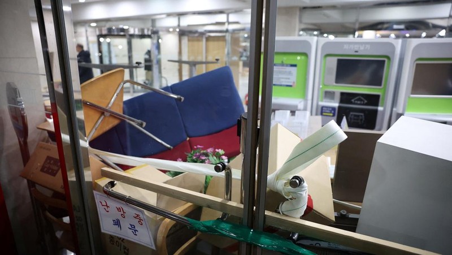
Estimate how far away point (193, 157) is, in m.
1.489
